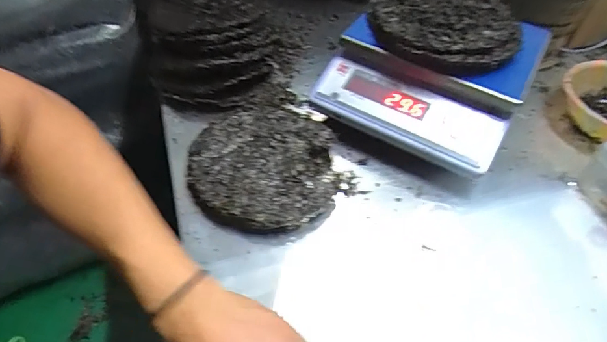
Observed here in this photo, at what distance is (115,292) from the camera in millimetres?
1105

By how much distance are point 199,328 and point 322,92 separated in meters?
0.408

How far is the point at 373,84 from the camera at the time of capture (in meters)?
0.637

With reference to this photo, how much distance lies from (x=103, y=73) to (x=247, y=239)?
1.686 feet

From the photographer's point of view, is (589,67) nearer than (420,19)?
No

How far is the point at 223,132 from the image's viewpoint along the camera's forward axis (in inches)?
24.18

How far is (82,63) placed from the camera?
2.684 ft

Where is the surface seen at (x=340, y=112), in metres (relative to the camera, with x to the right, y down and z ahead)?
(0.055, -0.088, 0.625)

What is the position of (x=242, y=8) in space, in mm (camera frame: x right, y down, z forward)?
(-104, -277, 715)

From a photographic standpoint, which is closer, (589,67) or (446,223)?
(446,223)

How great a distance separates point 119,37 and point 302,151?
509mm

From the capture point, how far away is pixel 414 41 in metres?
0.600

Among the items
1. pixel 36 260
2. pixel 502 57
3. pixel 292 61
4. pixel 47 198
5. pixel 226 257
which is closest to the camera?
pixel 47 198

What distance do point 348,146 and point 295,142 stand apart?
86 millimetres

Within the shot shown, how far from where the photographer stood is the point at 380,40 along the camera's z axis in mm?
618

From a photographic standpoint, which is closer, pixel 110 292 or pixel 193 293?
pixel 193 293

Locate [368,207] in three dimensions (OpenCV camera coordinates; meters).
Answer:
(0.089, 0.050, 0.579)

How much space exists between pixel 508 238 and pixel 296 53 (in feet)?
1.610

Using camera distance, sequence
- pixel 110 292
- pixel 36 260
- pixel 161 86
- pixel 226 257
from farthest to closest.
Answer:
pixel 110 292, pixel 36 260, pixel 161 86, pixel 226 257

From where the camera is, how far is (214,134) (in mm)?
612

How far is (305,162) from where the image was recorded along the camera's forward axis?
0.586 meters

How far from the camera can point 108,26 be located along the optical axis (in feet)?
2.730

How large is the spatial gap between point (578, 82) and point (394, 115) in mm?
370
